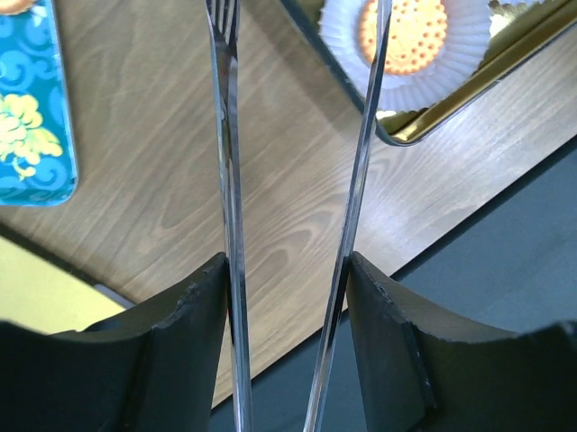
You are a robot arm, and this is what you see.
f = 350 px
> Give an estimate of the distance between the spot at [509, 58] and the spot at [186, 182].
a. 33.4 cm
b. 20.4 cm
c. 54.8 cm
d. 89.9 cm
b
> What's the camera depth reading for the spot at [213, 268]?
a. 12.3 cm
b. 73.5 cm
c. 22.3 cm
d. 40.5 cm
a
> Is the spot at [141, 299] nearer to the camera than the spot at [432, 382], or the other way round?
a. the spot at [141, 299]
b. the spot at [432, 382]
b
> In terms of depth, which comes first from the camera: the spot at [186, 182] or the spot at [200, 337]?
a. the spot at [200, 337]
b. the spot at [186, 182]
a
